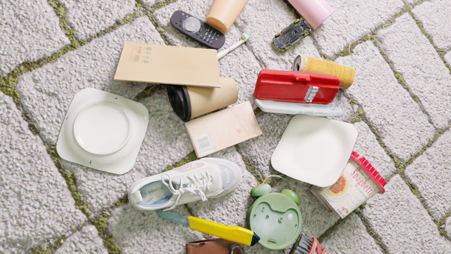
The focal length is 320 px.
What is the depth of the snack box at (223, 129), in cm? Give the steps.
Opposite edges: (190, 140), (255, 115)
True size parallel to the image plane ~ 15.6 cm
Size in the image = sqrt((255 - 190)**2 + (140 - 115)**2) = 70 px
Depth = focal length * true size / size in the image = 320 * 15.6 / 70 = 71.3 cm
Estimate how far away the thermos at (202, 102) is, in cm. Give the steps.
Opposite edges: (170, 104), (238, 95)
True size parallel to the image plane ~ 14.7 cm
Size in the image = sqrt((238 - 170)**2 + (104 - 95)**2) = 69 px
Depth = focal length * true size / size in the image = 320 * 14.7 / 69 = 68.2 cm
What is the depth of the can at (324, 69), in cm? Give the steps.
Opposite edges: (293, 62), (353, 80)
True size parallel to the image plane ~ 15.5 cm
Size in the image = sqrt((353 - 293)**2 + (80 - 62)**2) = 63 px
Depth = focal length * true size / size in the image = 320 * 15.5 / 63 = 78.7 cm
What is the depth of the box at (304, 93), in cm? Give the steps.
Opposite edges: (254, 90), (335, 95)
True size parallel to the image plane ~ 18.7 cm
Size in the image = sqrt((335 - 254)**2 + (95 - 90)**2) = 81 px
Depth = focal length * true size / size in the image = 320 * 18.7 / 81 = 73.9 cm
